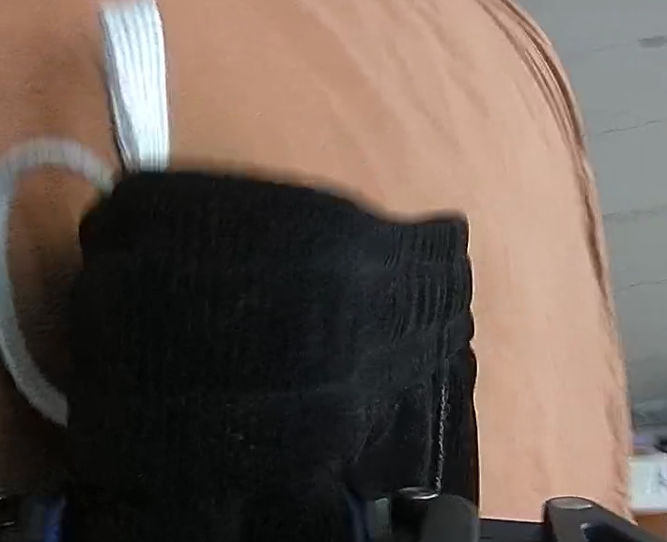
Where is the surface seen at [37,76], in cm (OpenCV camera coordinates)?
(-7.4, -5.0, 16.1)

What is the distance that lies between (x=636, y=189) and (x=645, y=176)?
92mm

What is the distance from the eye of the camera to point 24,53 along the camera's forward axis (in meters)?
0.158

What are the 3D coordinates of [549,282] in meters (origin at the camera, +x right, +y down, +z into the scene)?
(0.255, 0.012, 0.798)

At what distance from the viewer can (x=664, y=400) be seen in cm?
377.4

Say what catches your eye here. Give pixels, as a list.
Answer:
- bunched black pants [267,347]

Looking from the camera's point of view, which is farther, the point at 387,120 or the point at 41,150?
the point at 387,120

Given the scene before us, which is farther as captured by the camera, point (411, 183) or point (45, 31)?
point (411, 183)

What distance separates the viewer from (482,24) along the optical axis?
68.5 centimetres

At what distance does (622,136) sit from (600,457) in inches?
114.66

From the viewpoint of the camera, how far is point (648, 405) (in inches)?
149.39

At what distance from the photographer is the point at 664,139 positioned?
351.7 centimetres

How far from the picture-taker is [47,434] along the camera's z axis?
0.502 feet

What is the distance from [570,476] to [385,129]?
641mm

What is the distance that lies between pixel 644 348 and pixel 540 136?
11.068 feet

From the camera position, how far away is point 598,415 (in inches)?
45.25

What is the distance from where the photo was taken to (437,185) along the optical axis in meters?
0.438
